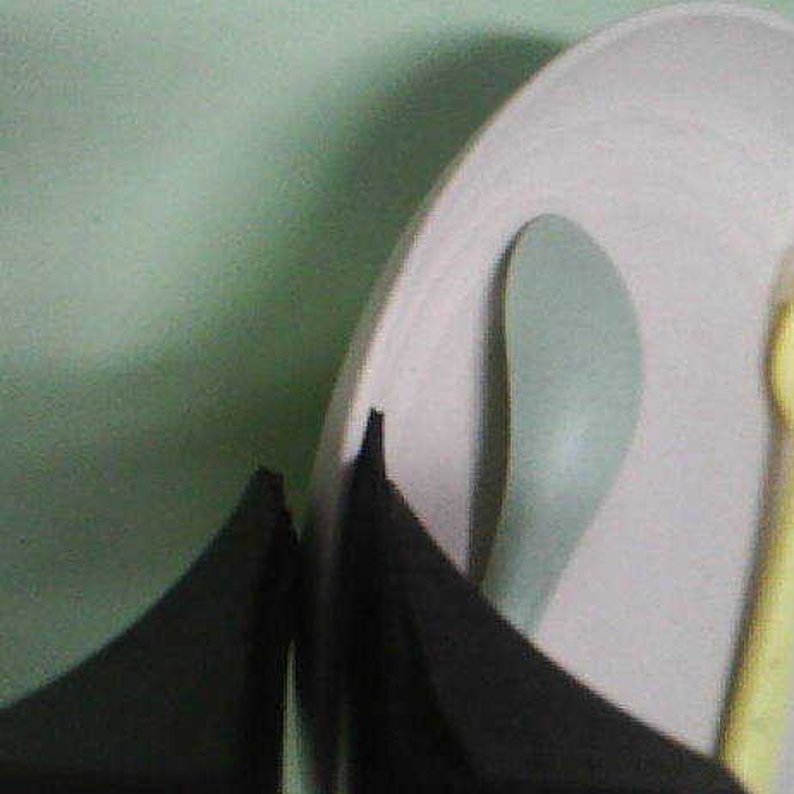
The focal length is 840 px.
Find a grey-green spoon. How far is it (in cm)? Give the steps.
Position in the image: (573, 329)
Edges: (554, 588), (581, 228)
Span in pixels = sqrt((581 - 554)^2 + (588 - 228)^2) = 361 px
True span ≈ 8.1 cm
Distance from the camera = focal length * true span / span in pixels = 840 * 8.1 / 361 = 18.8 cm
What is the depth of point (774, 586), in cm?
22.8
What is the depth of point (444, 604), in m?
0.088
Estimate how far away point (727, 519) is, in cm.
22.2
